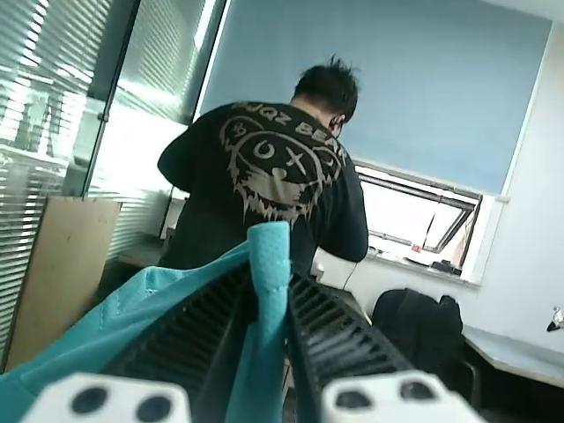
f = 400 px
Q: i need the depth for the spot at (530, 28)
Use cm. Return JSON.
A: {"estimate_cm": 219.1}
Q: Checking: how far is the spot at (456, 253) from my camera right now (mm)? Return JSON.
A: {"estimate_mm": 2327}
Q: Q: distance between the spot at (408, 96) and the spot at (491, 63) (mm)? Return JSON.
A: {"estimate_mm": 483}
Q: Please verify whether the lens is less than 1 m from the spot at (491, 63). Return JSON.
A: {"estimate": false}
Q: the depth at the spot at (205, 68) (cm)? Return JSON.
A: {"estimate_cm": 229.1}
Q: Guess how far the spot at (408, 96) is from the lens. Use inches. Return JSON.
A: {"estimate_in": 87.8}
